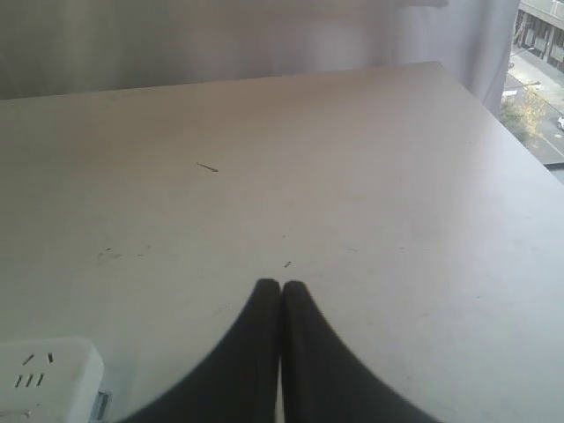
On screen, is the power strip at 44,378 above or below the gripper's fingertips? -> In the image, the power strip at 44,378 is below the gripper's fingertips.
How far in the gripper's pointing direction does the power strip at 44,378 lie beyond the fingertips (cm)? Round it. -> In the pointing direction, the distance still to close between the jaws and the power strip at 44,378 is 10 cm.
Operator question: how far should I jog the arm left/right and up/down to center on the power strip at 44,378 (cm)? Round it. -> Getting the TCP in line with the power strip at 44,378 takes 13 cm left and 11 cm down.
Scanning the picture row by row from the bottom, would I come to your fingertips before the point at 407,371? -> No.
